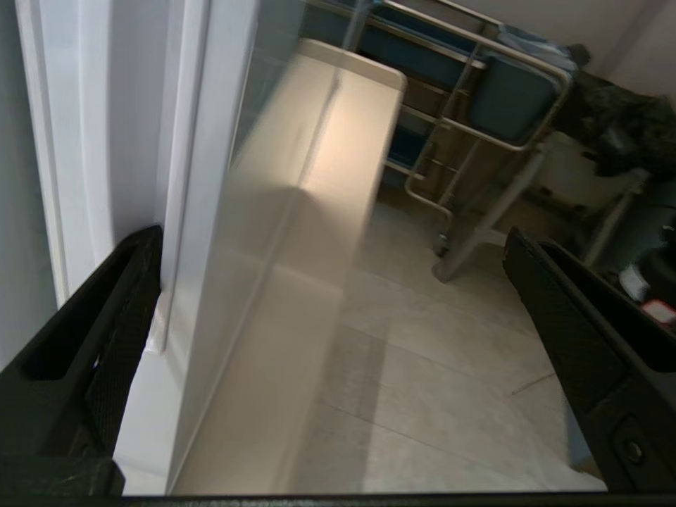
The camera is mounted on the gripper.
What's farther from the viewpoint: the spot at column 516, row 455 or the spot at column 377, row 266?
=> The spot at column 377, row 266
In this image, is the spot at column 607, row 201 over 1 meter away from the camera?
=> Yes
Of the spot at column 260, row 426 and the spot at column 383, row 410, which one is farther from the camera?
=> The spot at column 383, row 410
